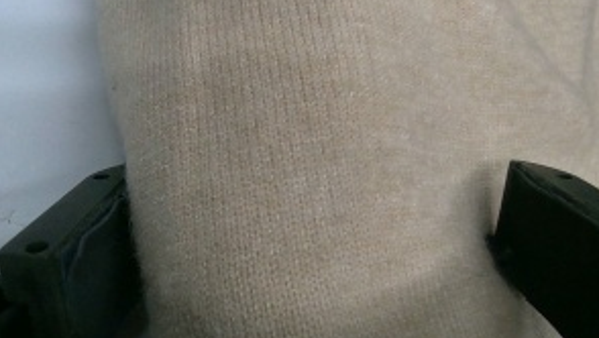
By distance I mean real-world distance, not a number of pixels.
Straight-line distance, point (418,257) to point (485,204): 2.8 cm.
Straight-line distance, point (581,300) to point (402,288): 3.0 cm.
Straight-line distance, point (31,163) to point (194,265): 5.6 cm.
